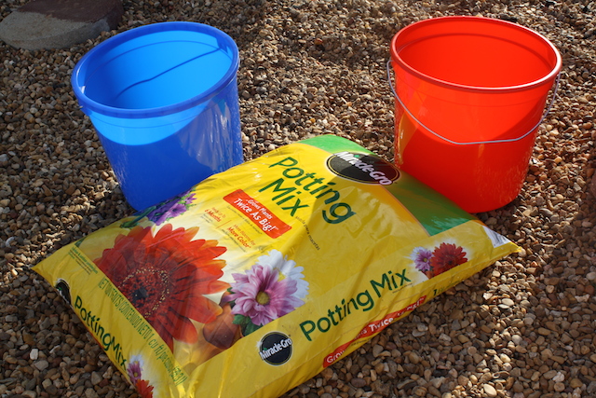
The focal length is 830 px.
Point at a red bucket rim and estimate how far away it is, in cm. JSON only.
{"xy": [467, 87], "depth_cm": 125.9}
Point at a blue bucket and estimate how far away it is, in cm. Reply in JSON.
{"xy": [163, 106], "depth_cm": 131.7}
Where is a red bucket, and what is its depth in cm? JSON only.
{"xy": [469, 104], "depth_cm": 128.4}
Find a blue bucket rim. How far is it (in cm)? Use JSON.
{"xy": [160, 109], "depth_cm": 127.4}
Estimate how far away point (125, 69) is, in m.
1.485
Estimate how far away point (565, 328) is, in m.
1.272
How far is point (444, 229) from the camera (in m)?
1.264
